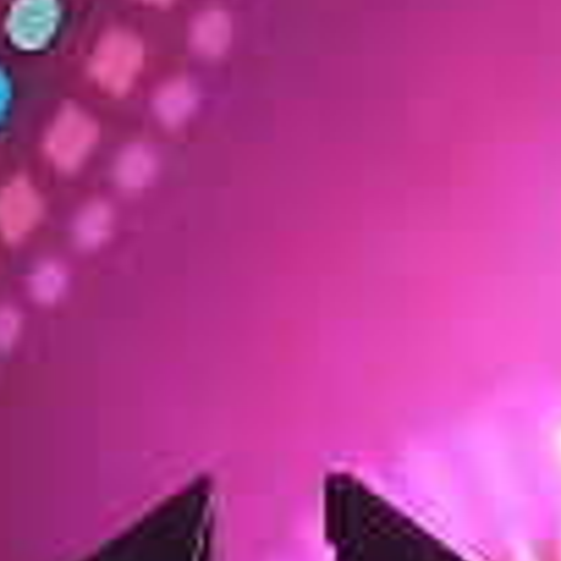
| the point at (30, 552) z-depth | 0.425 meters. |
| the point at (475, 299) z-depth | 0.357 meters. |
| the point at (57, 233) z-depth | 0.435 meters. |
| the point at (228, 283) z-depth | 0.398 meters. |
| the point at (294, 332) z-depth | 0.385 meters. |
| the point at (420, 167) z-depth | 0.370 meters. |
